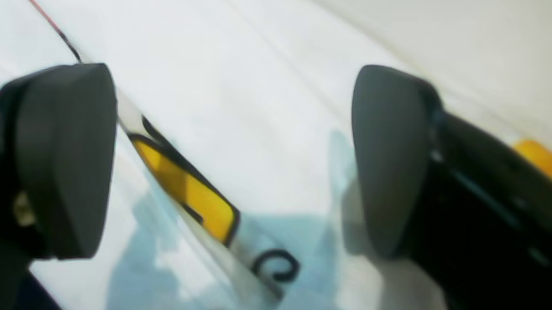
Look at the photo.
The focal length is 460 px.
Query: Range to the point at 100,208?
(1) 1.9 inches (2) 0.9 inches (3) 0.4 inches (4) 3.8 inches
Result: 4
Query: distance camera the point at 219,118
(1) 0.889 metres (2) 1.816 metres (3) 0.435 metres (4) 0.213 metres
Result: 4
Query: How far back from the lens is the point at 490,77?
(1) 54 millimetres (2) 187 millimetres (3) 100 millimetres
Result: 2
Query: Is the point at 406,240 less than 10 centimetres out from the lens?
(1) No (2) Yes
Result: 2
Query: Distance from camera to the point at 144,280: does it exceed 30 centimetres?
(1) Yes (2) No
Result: 2
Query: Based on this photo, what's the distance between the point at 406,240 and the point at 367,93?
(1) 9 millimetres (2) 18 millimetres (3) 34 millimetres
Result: 3
